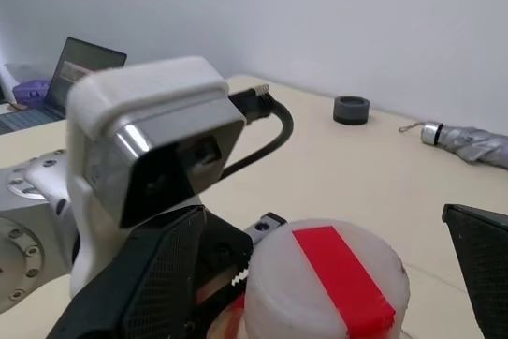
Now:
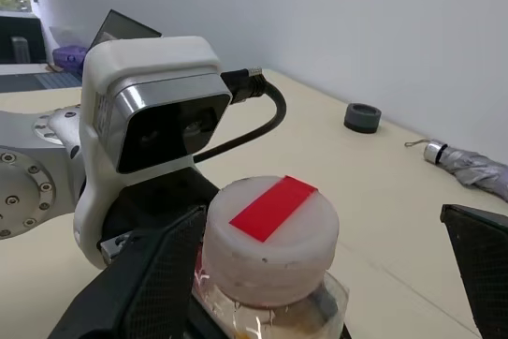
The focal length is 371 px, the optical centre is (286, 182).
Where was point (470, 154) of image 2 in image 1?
[468, 131]
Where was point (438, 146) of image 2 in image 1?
[434, 127]
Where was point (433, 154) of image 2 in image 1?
[431, 135]
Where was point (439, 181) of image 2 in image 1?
[440, 162]
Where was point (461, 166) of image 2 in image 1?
[462, 143]
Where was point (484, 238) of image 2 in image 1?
on the gripper
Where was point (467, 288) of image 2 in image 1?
on the gripper
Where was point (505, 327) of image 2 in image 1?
on the gripper
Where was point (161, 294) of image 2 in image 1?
on the gripper
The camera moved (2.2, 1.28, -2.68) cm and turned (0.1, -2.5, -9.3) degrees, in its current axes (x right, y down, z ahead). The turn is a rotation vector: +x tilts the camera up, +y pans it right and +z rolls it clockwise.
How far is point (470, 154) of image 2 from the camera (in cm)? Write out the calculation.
Match in image 1: (468, 131)
Lens distortion: small
Corrected for the turn = (468, 131) rotated by (-0.1, 2.5, 9.3) degrees = (494, 163)
Parallax in x = 494 - 470 = 24 px
Pixels from centre = 494 - 286 = 208 px
Depth = (focal length × move right - pixels from centre × move ahead) / parallax = (371 × 2.2 - 208 × (-2.68)) / 24 = (816.2 - (-557.44)) / 24 = 1373.64 / 24 = 57.2 cm
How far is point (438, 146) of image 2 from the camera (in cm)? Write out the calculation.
Match in image 1: (434, 127)
Lens distortion: small
Corrected for the turn = (434, 127) rotated by (-0.1, 2.5, 9.3) degrees = (460, 153)
Parallax in x = 460 - 438 = 22 px
Pixels from centre = 460 - 286 = 174 px
Depth = (focal length × move right - pixels from centre × move ahead) / parallax = (371 × 2.2 - 174 × (-2.68)) / 22 = (816.2 - (-466.32)) / 22 = 1282.52 / 22 = 58.3 cm
